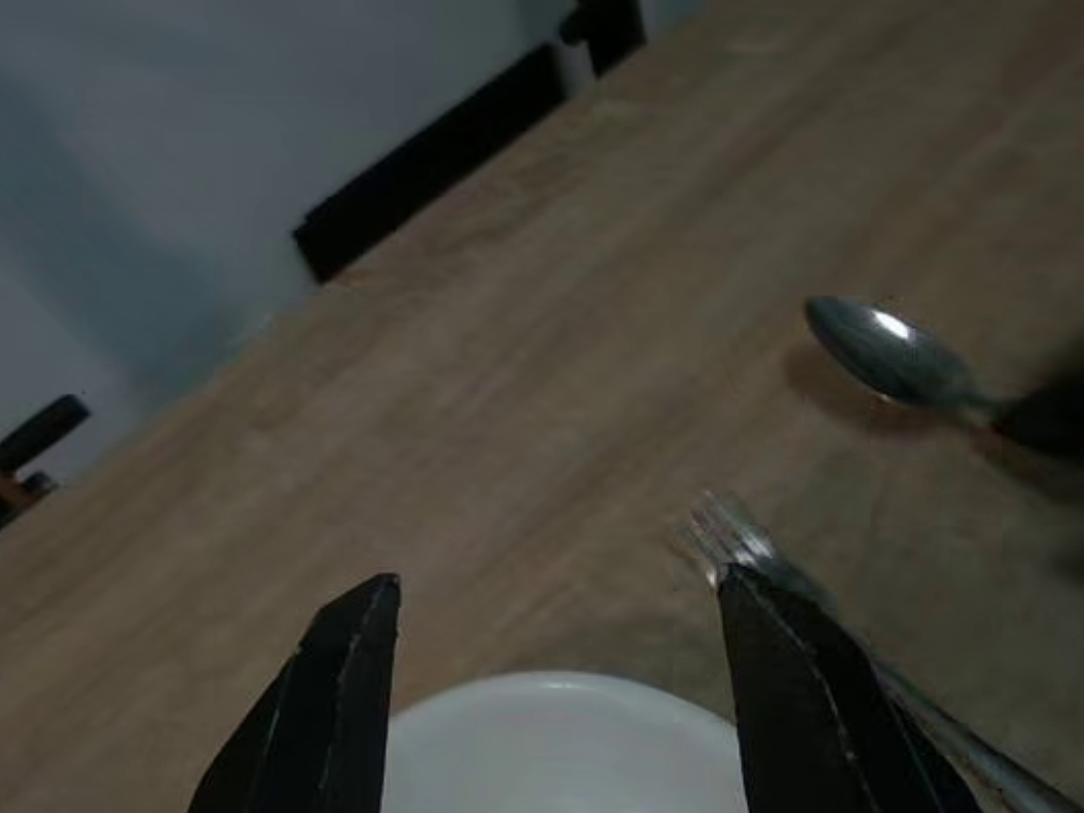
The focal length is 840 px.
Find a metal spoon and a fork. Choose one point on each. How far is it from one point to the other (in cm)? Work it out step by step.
Metal spoon: pixel (894, 358), depth ≈ 29.6 cm
Fork: pixel (725, 538), depth ≈ 29.0 cm
Gap across the image ≈ 8.9 cm
Depth gap = 29.6 - 29.0 = 0.6 cm
Total distance = sqrt(gap across the image^2 + depth gap^2) = sqrt(8.9^2 + 0.6^2) = 8.9 cm
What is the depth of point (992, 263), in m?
0.332
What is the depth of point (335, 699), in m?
0.081
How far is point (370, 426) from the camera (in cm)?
38.7
